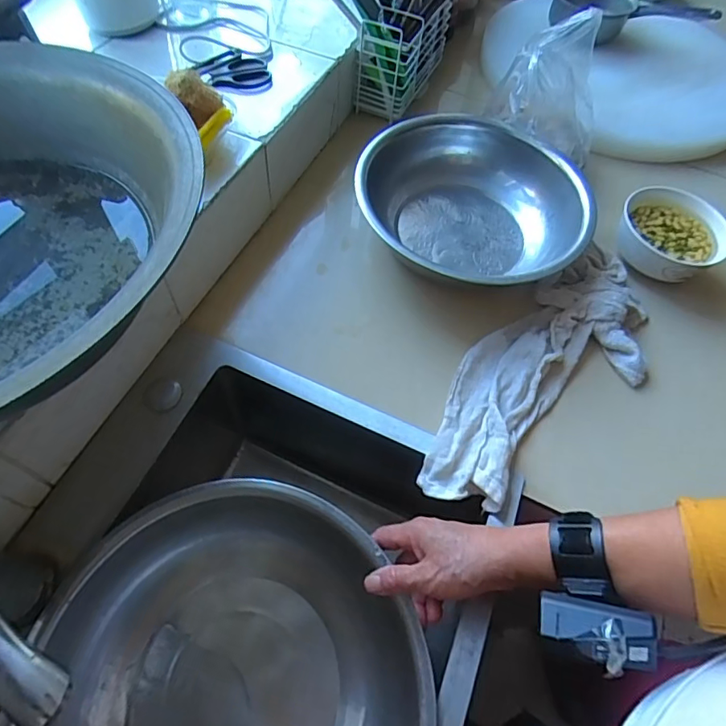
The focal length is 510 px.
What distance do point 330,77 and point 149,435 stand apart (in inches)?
19.71

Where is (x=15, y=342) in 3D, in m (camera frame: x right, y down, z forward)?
(-0.287, -0.020, 0.412)

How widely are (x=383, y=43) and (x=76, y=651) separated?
77.3 cm

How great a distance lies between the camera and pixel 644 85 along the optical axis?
805mm

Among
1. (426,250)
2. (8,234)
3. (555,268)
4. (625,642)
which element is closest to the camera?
(625,642)

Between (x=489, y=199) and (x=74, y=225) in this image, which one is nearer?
(x=74, y=225)

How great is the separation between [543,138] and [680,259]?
0.736 ft

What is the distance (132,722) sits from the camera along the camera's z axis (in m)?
0.465

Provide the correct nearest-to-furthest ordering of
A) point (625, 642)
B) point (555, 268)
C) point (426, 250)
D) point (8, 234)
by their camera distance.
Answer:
point (625, 642) < point (8, 234) < point (555, 268) < point (426, 250)

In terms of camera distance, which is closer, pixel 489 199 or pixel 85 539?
pixel 85 539

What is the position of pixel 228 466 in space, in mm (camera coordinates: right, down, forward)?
(-180, 133, 698)

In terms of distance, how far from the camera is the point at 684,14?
788 mm

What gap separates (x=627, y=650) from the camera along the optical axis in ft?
1.153

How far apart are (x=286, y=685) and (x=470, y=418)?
297mm

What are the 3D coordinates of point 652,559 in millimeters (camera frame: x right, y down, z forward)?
(188, 125, 358)

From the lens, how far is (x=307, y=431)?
24.66 inches

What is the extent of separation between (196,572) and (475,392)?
32.8 cm

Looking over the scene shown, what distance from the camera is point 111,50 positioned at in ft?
2.149

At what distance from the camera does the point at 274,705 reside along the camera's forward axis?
49.5 centimetres

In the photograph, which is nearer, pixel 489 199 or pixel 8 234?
pixel 8 234

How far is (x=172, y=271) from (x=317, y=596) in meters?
0.350

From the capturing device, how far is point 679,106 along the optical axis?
80.5 centimetres

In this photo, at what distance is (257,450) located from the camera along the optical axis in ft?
2.306
